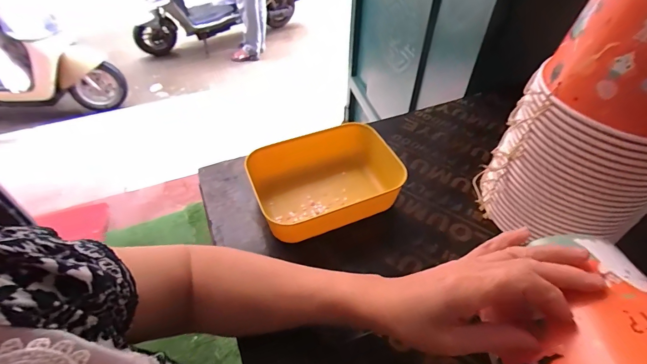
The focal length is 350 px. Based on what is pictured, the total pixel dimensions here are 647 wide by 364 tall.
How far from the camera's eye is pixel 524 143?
38.2cm

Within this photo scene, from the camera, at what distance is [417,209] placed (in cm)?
47.5

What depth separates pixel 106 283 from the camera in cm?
23.6

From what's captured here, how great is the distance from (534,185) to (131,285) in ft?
1.40

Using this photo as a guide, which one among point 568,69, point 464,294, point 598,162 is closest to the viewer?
point 464,294

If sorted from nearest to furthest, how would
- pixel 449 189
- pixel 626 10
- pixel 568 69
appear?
pixel 626 10
pixel 568 69
pixel 449 189

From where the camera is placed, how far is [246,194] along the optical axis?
495 mm

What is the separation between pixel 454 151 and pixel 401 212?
0.537 feet

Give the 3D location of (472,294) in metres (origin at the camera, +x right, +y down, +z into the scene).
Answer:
(0.102, 0.077, 0.239)

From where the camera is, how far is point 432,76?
0.94m

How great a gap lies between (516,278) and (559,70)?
0.716ft

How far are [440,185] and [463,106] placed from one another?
0.709 feet

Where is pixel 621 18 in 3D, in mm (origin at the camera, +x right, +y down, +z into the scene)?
(237, -130, 276)

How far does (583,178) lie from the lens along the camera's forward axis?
1.251ft

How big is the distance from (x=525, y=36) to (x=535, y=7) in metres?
0.05

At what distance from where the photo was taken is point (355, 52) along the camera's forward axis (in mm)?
1346

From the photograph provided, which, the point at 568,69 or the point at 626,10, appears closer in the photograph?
the point at 626,10

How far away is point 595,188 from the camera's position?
385mm

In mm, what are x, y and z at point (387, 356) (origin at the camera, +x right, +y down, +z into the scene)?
(64, 175, 348)

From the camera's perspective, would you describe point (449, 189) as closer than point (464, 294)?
No

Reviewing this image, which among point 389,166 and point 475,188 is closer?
point 389,166

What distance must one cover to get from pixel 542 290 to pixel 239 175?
0.40m

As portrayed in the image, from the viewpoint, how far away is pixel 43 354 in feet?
0.58
